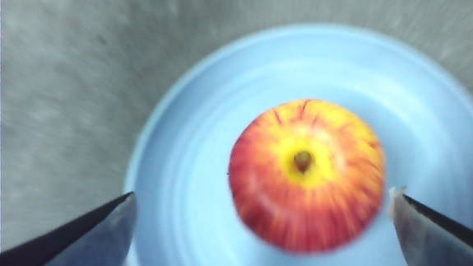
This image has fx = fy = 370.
[request] What left-right shift would put the TCP in line with the apple at (306, 173) (centimetres)?
[reply] For the apple at (306, 173): 1.3 centimeters right.
[request] Camera frame question: should the TCP go up or down to point at the apple at (306, 173)?
[reply] Direction: up.
